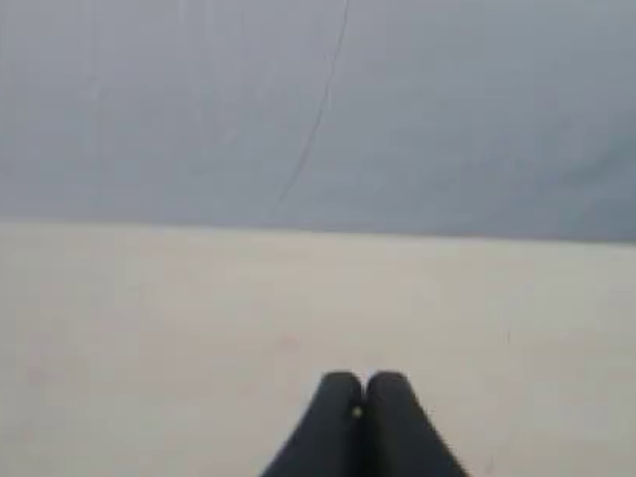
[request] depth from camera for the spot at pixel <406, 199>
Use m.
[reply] 0.822 m
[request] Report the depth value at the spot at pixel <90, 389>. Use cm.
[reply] 49.2 cm
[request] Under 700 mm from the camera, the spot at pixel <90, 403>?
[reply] yes
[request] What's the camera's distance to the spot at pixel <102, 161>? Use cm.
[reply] 80.0 cm
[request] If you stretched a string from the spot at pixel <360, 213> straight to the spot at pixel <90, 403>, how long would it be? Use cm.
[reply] 41.4 cm
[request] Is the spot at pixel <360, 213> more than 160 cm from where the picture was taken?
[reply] no
